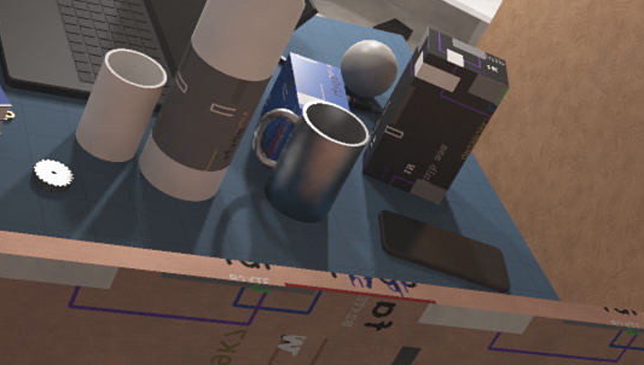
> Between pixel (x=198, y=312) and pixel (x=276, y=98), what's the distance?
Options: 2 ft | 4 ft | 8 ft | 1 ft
2 ft
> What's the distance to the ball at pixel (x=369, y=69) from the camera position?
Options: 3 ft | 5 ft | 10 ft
5 ft
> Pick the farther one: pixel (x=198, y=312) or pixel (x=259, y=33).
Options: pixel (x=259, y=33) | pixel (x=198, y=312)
pixel (x=259, y=33)
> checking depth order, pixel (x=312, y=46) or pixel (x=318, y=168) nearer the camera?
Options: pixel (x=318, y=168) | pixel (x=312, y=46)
pixel (x=318, y=168)
